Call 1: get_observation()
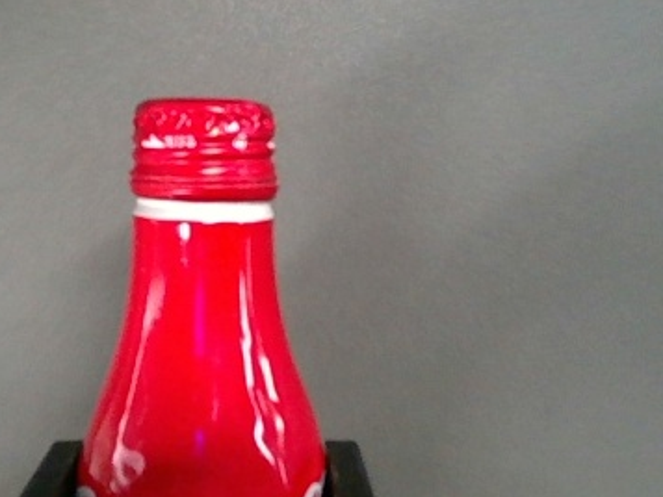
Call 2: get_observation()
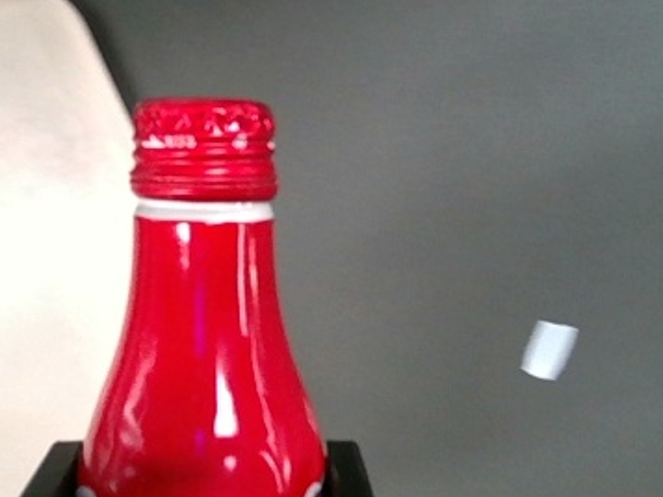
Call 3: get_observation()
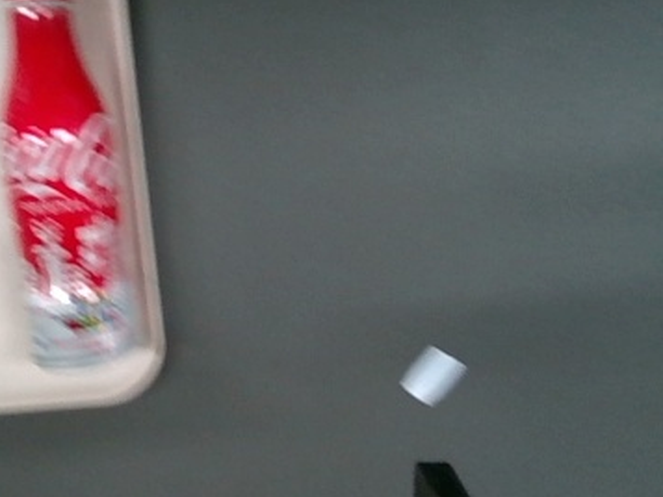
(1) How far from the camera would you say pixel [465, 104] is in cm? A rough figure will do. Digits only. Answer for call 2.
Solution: 35
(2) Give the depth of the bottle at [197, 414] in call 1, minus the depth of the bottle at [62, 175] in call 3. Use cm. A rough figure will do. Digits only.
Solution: -19
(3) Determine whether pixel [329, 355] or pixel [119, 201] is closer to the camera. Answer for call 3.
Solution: pixel [119, 201]
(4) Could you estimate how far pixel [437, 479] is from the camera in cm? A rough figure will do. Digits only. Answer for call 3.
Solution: 13
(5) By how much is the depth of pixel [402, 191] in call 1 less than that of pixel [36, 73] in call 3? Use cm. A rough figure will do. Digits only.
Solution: 7
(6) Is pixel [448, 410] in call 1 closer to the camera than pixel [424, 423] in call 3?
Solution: yes
